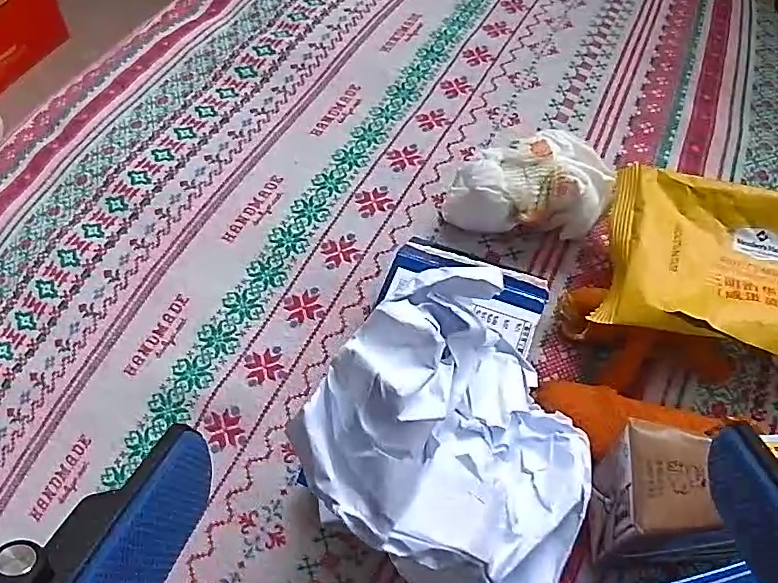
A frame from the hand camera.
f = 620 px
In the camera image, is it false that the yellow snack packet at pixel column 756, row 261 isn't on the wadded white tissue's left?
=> no
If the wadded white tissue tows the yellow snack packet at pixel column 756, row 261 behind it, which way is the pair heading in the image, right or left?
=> left
